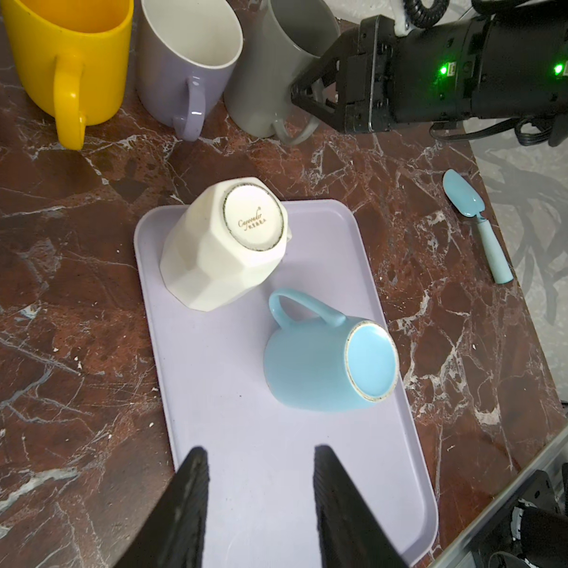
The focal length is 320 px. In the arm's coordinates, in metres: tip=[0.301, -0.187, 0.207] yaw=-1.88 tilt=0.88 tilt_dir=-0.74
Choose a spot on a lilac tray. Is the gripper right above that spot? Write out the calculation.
Lilac tray: pixel (226, 384)
Where the gripper would land: (148, 420)
Error right in the image ≈ 0.067 m
Error up in the image ≈ 0.028 m
Image right, in the arm's axes = (cos(yaw), sin(yaw)) = (cos(-1.88), sin(-1.88)) = (-0.304, -0.953)
Image up, in the arm's axes = (-sin(yaw), cos(yaw)) = (0.953, -0.304)
Move = error right × image right + error up × image up = 0.067 × (-0.304, -0.953) + 0.028 × (0.953, -0.304) = (0.006, -0.072) m
New position = tip + move = (0.301, -0.187) + (0.006, -0.072) = (0.307, -0.259) m
Distance to move = √(0.006² + (-0.072)²) = 0.072 m
Lined up (within 0.02 m)? 0.072 ≥ 0.02, so no
